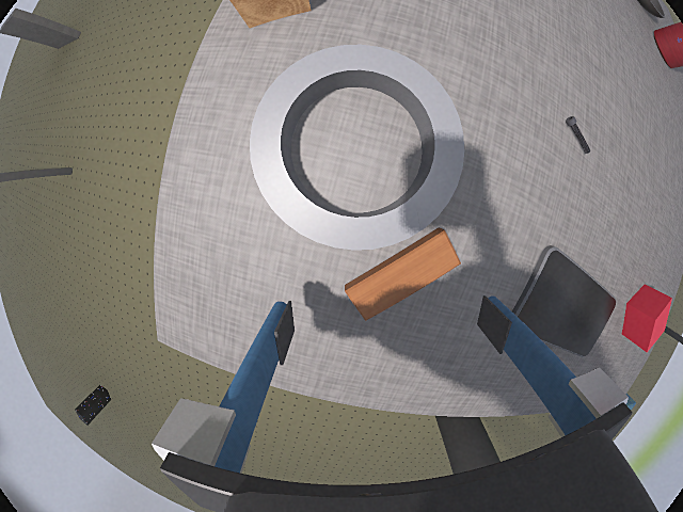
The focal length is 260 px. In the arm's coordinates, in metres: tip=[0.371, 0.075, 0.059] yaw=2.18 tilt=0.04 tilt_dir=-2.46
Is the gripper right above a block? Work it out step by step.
Block: pixel (402, 274)
Where the gripper would land: (385, 296)
Gap right in the image ≈ 0.009 m
Gap up in the image ≈ 0.013 m
Image right, in the arm's axes = (cos(yaw), sin(yaw)) = (cos(2.18), sin(2.18)) = (-0.572, 0.820)
Image up, in the arm's axes = (-sin(yaw), cos(yaw)) = (-0.820, -0.572)
Move = gap right × image right + gap up × image up = 0.009 × (-0.572, 0.820) + 0.013 × (-0.820, -0.572) = (-0.016, 0.000) m
Target = tip + move = (0.371, 0.075) + (-0.016, 0.000) = (0.355, 0.075) m
Distance to move = √((-0.016)² + 0.000²) = 0.016 m
Lined up (within 0.02 m)? 0.016 < 0.02, so yes
